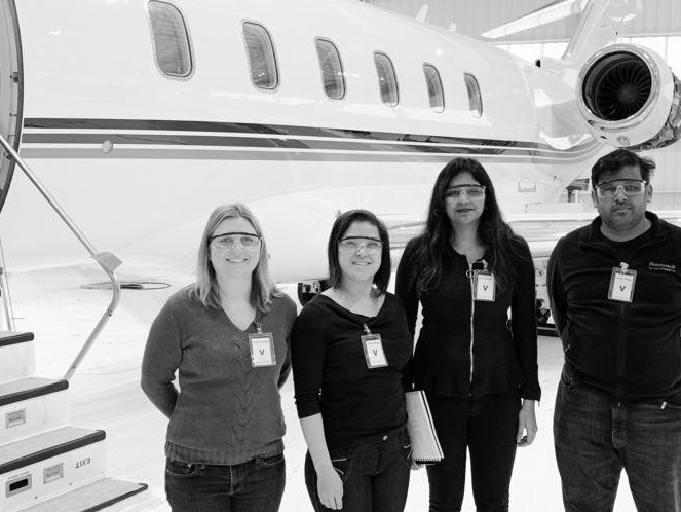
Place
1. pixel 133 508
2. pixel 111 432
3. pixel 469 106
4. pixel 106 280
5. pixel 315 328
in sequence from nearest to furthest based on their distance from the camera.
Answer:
pixel 315 328
pixel 133 508
pixel 111 432
pixel 469 106
pixel 106 280

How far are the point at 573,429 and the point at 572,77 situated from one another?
1019 cm

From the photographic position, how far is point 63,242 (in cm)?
523

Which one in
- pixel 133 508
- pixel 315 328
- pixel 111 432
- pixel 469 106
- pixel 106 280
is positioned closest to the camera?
pixel 315 328

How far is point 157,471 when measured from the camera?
18.2ft

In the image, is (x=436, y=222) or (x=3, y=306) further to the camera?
(x=3, y=306)

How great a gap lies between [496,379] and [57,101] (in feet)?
10.0

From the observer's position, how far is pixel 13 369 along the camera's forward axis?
14.5 ft

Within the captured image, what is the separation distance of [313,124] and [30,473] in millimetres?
3745

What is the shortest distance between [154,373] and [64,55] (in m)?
2.62

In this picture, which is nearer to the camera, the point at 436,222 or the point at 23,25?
the point at 436,222

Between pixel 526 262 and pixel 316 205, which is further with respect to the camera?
pixel 316 205

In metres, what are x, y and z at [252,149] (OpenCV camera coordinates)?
(-0.65, -0.78, 6.15)

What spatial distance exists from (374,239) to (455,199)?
17.7 inches

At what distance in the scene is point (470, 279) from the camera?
10.4 ft

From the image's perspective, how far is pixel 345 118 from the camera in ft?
23.6

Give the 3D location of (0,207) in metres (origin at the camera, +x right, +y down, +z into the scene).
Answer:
(-1.90, -0.27, 4.71)

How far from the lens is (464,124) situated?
9.25 meters

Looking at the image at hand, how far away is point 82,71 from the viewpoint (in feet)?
16.0

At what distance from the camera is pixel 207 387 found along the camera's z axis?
9.17 feet

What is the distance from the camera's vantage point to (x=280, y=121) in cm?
642

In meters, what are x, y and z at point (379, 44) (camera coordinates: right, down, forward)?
(0.37, -2.01, 7.91)

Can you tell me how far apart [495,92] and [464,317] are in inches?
287
